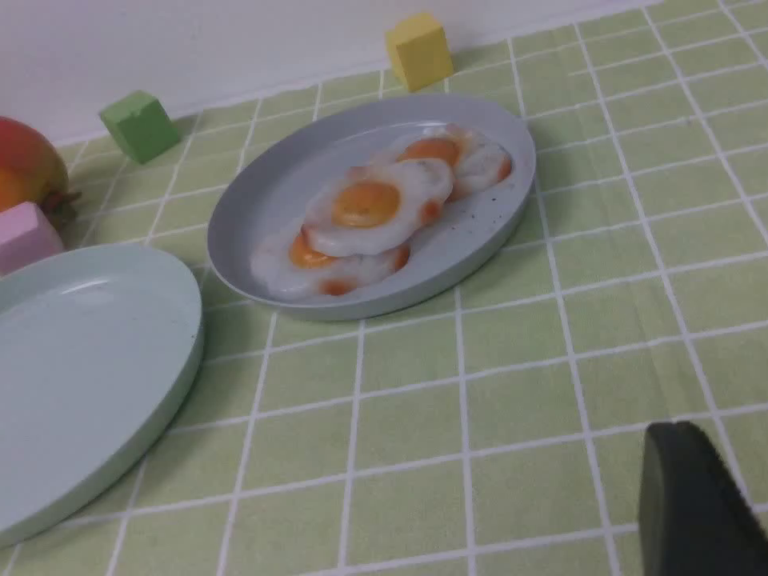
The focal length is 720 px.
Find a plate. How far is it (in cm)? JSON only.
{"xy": [334, 145], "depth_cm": 46.6}
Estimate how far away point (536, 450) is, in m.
0.277
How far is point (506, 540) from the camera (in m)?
0.254
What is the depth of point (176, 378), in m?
0.325
